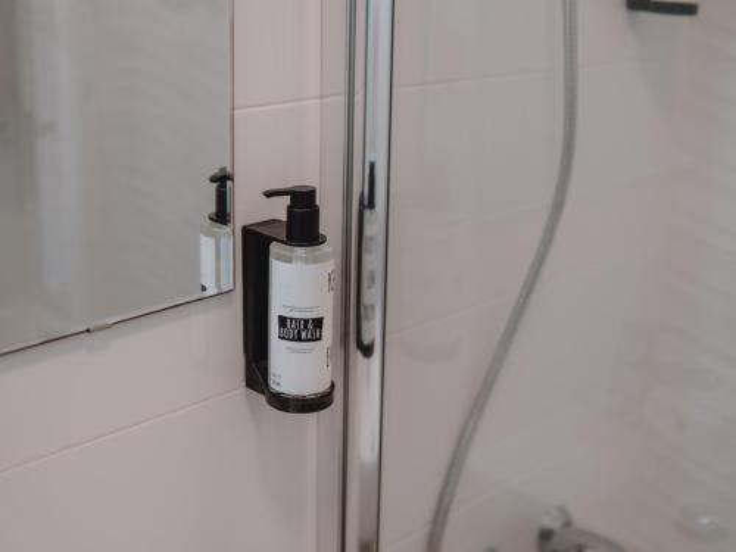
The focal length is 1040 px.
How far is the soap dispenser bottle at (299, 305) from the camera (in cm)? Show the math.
Edges: (298, 185), (302, 398)
True span ≈ 20.8 cm
Apparent span = √((302 − 298)² + (398 − 185)²) = 213 px
Distance from the camera = focal length × true span / apparent span = 1040 × 20.8 / 213 = 101.6 cm
